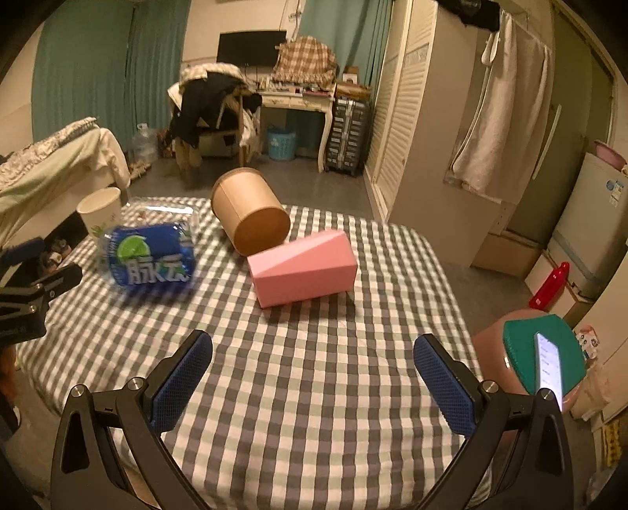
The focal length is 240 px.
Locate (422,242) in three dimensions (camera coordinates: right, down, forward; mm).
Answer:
(178, -34, 368)

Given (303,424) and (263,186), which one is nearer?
(303,424)

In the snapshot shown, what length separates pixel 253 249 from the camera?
11.01 inches

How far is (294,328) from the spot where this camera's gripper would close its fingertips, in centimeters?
9.4

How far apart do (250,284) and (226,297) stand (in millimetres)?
31

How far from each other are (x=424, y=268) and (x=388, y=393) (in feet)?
0.64

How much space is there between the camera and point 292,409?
158 millimetres

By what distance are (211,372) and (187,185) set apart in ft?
5.89

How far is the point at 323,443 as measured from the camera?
0.456 ft

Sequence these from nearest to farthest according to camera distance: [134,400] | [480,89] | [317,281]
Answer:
[134,400] < [317,281] < [480,89]

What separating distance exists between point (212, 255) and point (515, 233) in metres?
1.60

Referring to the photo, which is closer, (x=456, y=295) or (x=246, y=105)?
(x=456, y=295)

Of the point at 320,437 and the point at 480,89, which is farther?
the point at 480,89

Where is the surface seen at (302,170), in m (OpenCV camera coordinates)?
(-0.104, -0.846, 2.085)

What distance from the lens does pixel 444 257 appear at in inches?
48.24

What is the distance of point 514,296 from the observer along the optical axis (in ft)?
3.65

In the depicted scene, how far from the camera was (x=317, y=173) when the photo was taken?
2.07 metres

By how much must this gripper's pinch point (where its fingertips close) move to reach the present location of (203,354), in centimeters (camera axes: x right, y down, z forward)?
(-5.0, 0.4, -3.5)

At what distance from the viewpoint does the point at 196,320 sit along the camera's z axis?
20.8 centimetres

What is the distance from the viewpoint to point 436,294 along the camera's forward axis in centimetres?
27.4

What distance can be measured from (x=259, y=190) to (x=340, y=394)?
228 millimetres

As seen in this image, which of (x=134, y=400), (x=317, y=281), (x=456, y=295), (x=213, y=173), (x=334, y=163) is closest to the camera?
(x=134, y=400)

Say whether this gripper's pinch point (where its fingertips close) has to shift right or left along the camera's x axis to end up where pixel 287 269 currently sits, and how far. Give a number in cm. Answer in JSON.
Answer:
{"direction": "left", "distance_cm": 2.4}

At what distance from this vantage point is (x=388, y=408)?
6.46 inches

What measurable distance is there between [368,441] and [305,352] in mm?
94

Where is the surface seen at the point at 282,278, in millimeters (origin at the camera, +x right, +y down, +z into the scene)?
(-28, 13, 210)

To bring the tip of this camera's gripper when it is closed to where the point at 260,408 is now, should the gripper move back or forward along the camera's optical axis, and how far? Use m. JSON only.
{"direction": "forward", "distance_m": 0.027}
